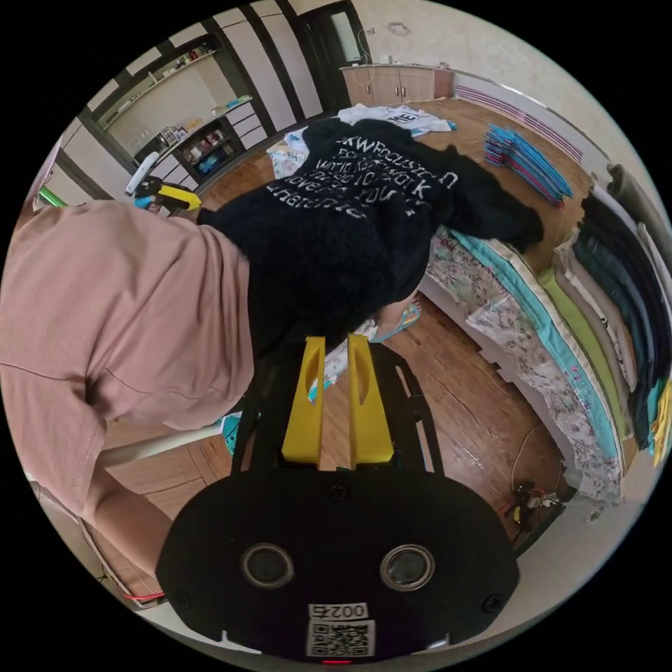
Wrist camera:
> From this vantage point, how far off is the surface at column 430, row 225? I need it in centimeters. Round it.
about 38 centimeters
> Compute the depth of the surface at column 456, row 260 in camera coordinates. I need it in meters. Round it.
about 0.48 meters
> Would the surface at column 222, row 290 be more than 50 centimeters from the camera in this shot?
no
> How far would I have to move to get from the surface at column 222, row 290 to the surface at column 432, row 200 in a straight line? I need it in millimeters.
about 498 millimeters
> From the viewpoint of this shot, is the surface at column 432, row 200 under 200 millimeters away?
no
